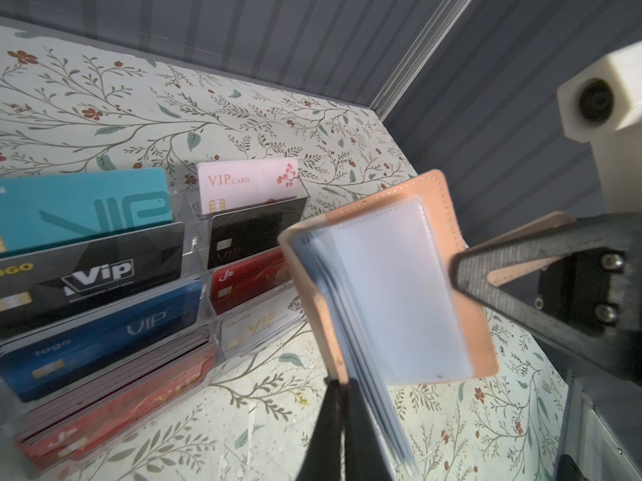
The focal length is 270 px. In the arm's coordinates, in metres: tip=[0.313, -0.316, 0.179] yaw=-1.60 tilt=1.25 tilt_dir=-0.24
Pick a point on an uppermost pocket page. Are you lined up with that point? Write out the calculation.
Uppermost pocket page: at (398, 292)
Where the gripper would land if lowered straight down: (221, 450)
Error right in the picture ≈ 0.027 m
Error up in the picture ≈ 0.043 m
Picture right, in the arm's axes = (cos(yaw), sin(yaw)) = (cos(-1.60), sin(-1.60)) = (-0.029, -1.000)
Picture up, in the arm's axes = (-sin(yaw), cos(yaw)) = (1.000, -0.029)
Move = error right · picture right + error up · picture up = 0.027 · (-0.029, -1.000) + 0.043 · (1.000, -0.029) = (0.042, -0.028) m
Target = tip + move = (0.313, -0.316) + (0.042, -0.028) = (0.355, -0.344) m
Length of the move = √(0.042² + (-0.028)²) = 0.050 m
Lined up (within 0.02 m)? 0.050 ≥ 0.02, so no
